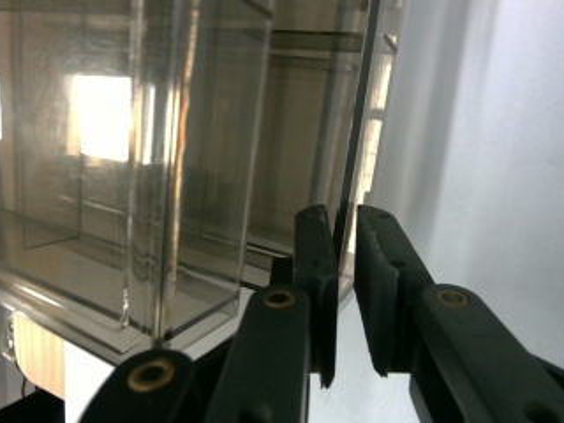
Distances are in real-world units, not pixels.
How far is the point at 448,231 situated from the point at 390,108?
55mm

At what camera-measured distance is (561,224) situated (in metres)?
0.130

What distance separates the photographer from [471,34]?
13.5cm

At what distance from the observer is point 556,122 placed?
126mm

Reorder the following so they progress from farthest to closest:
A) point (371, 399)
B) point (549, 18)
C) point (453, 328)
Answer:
point (371, 399)
point (549, 18)
point (453, 328)

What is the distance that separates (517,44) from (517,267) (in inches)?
3.19

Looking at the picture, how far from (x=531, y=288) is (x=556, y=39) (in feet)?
0.292

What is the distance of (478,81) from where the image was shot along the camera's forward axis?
0.136 m

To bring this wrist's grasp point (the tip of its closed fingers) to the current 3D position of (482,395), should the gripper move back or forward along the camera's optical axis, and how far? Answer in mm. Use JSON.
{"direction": "back", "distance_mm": 65}

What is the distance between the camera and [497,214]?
139mm

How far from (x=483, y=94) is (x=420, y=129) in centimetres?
2.6

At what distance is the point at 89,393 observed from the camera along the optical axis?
269 millimetres

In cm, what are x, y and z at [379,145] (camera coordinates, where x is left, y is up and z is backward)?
(-4.1, 2.7, -15.6)

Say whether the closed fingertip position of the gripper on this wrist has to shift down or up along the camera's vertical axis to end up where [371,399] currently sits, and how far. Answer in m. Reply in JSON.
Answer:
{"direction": "down", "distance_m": 0.080}

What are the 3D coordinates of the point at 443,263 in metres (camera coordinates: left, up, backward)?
(-0.066, -0.021, -0.151)

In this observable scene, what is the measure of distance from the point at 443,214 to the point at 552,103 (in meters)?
0.054

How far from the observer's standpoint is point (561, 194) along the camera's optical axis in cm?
12.9

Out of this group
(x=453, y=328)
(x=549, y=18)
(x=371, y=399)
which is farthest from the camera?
(x=371, y=399)

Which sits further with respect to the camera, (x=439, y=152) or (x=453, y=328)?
(x=439, y=152)

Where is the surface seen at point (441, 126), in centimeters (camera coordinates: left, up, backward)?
(-6.2, 3.3, -14.4)

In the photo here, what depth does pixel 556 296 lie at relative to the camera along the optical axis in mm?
133

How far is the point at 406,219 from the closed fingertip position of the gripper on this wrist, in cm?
5.5

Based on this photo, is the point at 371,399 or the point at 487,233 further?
the point at 371,399

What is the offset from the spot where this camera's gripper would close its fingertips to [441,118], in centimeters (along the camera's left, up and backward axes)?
(-4.4, 4.3, -3.1)

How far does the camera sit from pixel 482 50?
0.440 ft

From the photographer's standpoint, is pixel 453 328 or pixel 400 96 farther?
pixel 400 96

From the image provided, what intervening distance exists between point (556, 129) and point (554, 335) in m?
0.076
